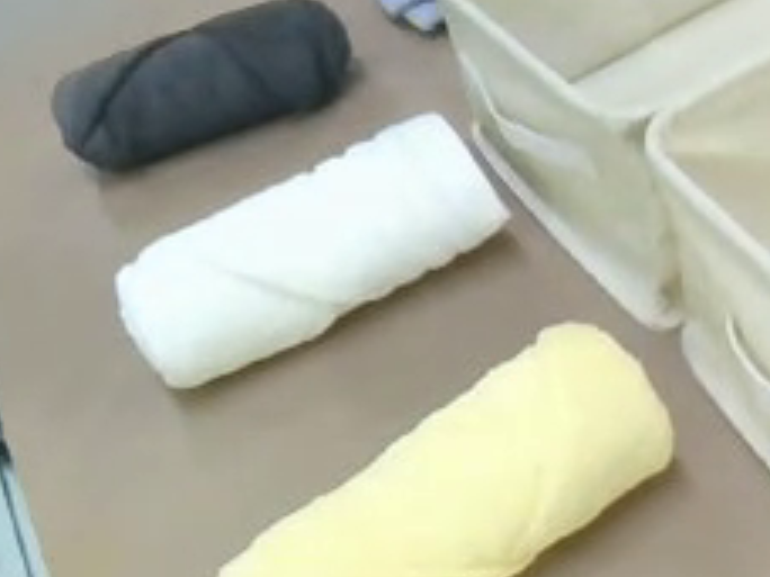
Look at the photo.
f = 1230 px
To grab the yellow roll at column 562, row 426 from the side while staying clear of the white roll at column 254, row 281, approach from its left or right side, camera's view?
right
Which way should the yellow roll at column 562, row 426 slide to reach the nearer side edge of the photo, right or left?
right
Panning which way, right or left, would bring the white roll at column 254, row 281 through the centre of the view before it exits?
left
